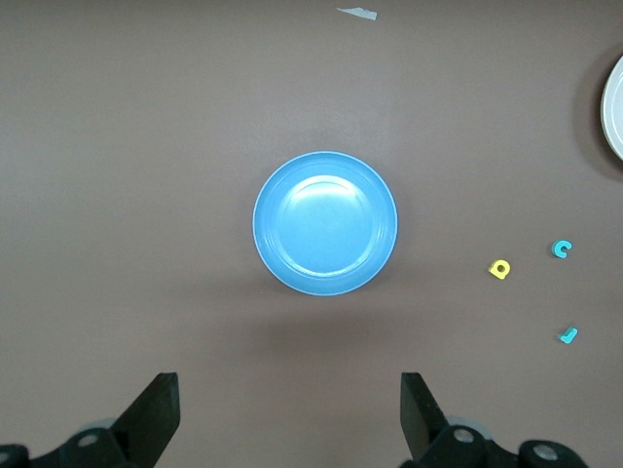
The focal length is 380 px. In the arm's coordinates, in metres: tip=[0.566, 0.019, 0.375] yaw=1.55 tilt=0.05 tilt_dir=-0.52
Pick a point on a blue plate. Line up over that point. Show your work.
Blue plate: pixel (325, 216)
Going straight down, the gripper lands at: (314, 246)
Gap right in the image ≈ 0.017 m
Gap up in the image ≈ 0.041 m
Image right, in the arm's axes = (cos(yaw), sin(yaw)) = (cos(1.55), sin(1.55)) = (0.021, 1.000)
Image up, in the arm's axes = (-sin(yaw), cos(yaw)) = (-1.000, 0.021)
Move = gap right · image right + gap up · image up = 0.017 · (0.021, 1.000) + 0.041 · (-1.000, 0.021) = (-0.041, 0.018) m
Target = tip + move = (0.566, 0.019) + (-0.041, 0.018) = (0.525, 0.037) m
Distance to move = √((-0.041)² + 0.018²) = 0.045 m
Lined up before the move (within 0.02 m)? 0.045 ≥ 0.02, so no
